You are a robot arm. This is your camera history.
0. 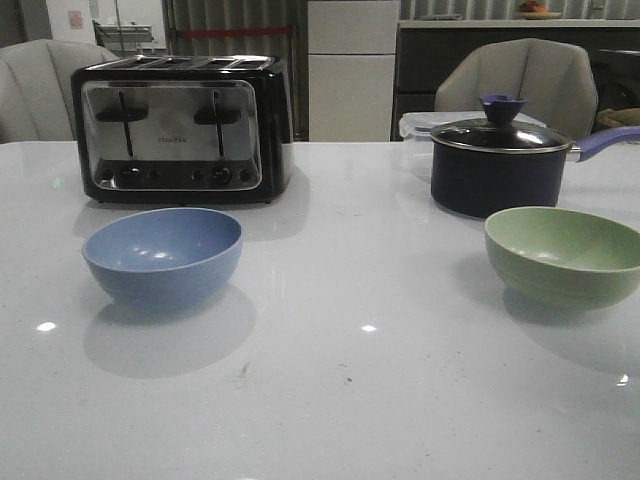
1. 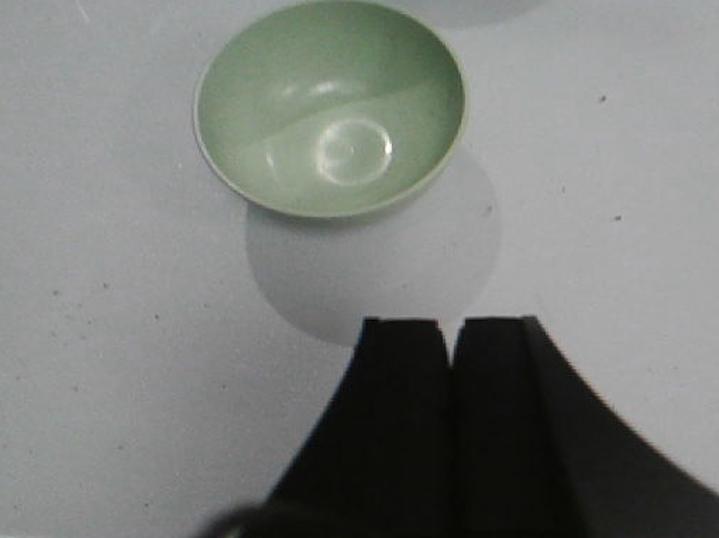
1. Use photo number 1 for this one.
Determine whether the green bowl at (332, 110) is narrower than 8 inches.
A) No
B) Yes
B
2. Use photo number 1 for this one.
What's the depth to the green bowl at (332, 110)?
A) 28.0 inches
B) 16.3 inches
B
